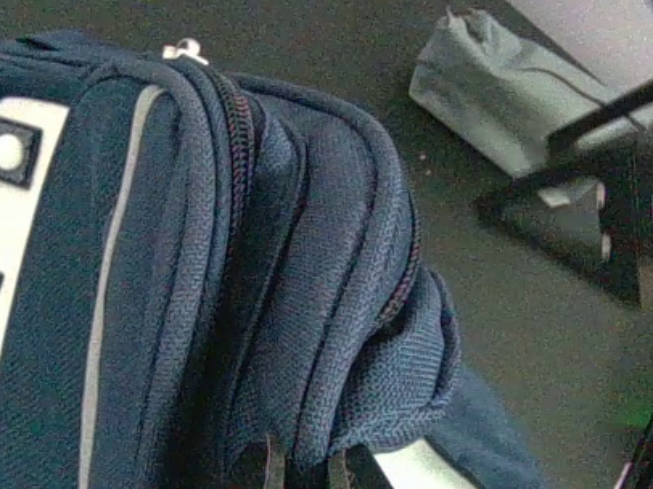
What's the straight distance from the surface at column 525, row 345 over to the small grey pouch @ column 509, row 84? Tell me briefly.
Close to 19.1 centimetres.
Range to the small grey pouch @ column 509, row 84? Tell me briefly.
The camera is 45.6 centimetres from the small grey pouch @ column 509, row 84.
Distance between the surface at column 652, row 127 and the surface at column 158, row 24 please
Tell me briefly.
Close to 37.1 centimetres.
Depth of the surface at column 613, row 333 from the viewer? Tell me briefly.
The camera is 50.6 centimetres from the surface at column 613, row 333.
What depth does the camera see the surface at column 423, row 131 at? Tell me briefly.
52.3 centimetres or so.
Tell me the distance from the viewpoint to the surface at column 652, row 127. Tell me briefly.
23.2 centimetres or so.
